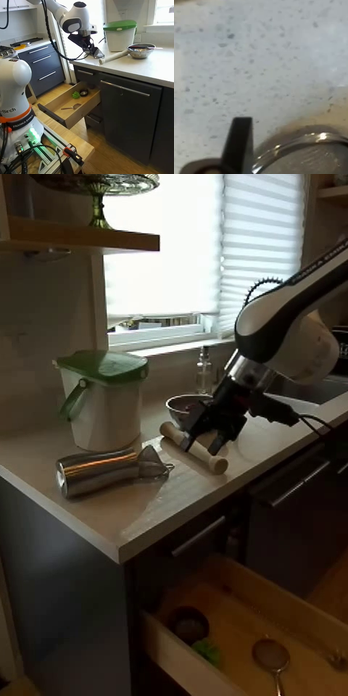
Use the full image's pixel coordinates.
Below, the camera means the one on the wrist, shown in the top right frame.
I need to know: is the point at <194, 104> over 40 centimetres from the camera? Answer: no
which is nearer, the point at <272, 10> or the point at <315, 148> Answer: In the comparison between the point at <272, 10> and the point at <315, 148>, the closer to the camera is the point at <272, 10>.
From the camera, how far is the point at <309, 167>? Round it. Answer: From the viewpoint of this photo, the point at <309, 167> is 30 centimetres away.
